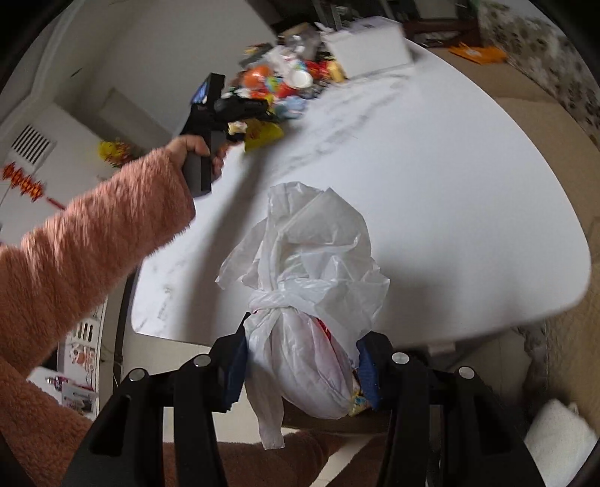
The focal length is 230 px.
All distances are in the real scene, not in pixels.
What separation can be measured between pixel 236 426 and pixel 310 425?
2.452 feet

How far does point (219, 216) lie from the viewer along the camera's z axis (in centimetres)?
36.0

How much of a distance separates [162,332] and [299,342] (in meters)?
0.348

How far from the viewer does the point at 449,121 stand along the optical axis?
0.216 meters

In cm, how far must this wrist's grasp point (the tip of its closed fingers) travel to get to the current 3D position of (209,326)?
19.8

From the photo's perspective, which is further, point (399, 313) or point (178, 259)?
point (178, 259)

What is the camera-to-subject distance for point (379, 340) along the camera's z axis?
9.1 centimetres

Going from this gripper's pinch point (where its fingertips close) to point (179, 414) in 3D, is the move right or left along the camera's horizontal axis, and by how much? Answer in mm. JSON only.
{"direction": "left", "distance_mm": 36}

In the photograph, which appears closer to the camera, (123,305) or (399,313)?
(399,313)

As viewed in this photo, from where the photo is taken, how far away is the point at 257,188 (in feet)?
1.108

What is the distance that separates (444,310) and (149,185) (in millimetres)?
314

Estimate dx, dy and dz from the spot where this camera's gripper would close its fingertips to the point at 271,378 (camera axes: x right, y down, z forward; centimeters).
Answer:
(-1.4, 1.4, -4.0)

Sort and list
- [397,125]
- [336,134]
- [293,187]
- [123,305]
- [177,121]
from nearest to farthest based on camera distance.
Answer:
[293,187] < [397,125] < [336,134] < [123,305] < [177,121]

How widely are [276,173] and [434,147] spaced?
226 millimetres

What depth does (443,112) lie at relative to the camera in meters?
0.226

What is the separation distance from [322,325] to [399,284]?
0.116 metres

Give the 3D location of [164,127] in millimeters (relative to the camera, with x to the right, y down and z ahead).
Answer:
(-2280, -2214, 2831)

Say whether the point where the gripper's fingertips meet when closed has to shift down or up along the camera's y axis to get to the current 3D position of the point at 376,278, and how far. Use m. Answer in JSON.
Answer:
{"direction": "up", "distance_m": 0.028}

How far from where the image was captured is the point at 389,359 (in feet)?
0.250

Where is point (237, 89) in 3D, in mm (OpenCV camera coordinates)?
(-241, -636, 654)

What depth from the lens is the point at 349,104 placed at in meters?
0.325

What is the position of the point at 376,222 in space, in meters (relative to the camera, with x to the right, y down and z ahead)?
(0.073, -0.038, 0.217)

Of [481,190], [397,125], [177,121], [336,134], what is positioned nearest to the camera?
[481,190]

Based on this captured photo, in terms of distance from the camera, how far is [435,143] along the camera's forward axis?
216 mm

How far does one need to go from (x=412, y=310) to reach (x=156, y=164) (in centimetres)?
30.0

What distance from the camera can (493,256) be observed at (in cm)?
14.7
